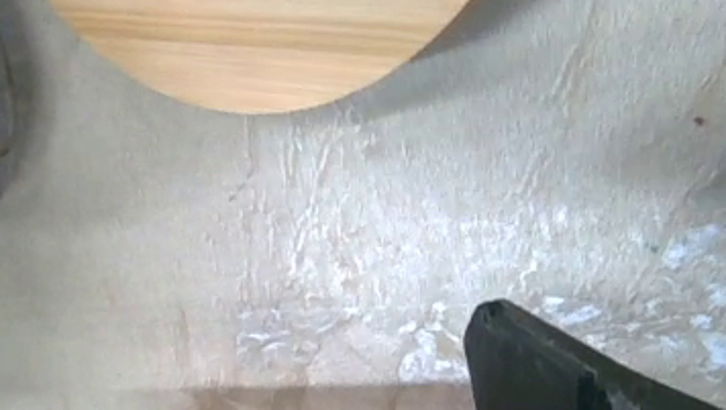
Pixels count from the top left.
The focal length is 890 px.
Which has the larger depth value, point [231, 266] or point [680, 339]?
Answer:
Point [231, 266].
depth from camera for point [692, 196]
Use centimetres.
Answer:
16.7 centimetres.
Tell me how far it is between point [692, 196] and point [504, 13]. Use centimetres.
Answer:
4.6 centimetres.
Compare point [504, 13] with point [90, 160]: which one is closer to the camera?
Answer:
Point [504, 13].
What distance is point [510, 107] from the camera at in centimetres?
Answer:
17.6 centimetres.
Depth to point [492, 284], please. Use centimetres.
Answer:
19.0 centimetres.
